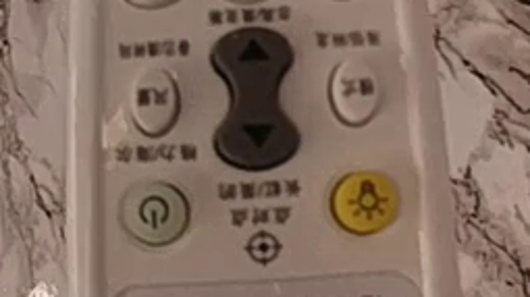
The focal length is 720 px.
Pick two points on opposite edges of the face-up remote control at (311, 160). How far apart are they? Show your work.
Actual span ~ 4.6 cm
Edges: (71, 168), (445, 157)
Span in pixels = sqrt((445 - 71)**2 + (168 - 157)**2) = 374 px
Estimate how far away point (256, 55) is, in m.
0.088
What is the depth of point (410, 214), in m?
0.083
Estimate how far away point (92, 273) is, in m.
0.081
